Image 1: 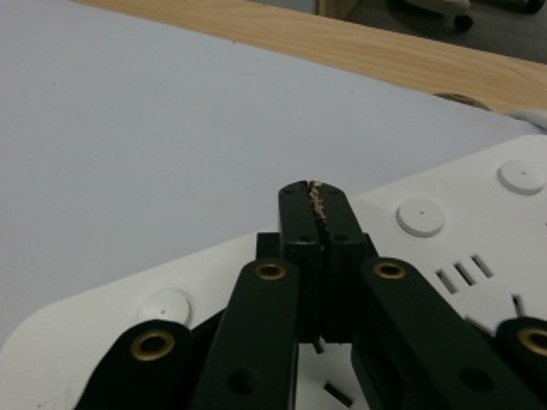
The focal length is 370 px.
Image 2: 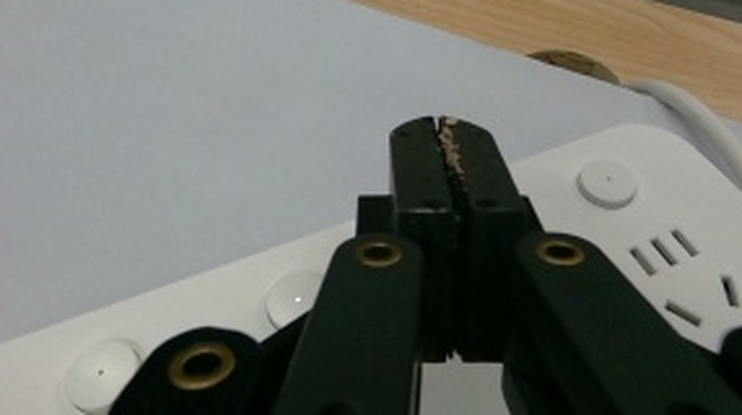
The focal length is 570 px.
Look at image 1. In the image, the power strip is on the right.
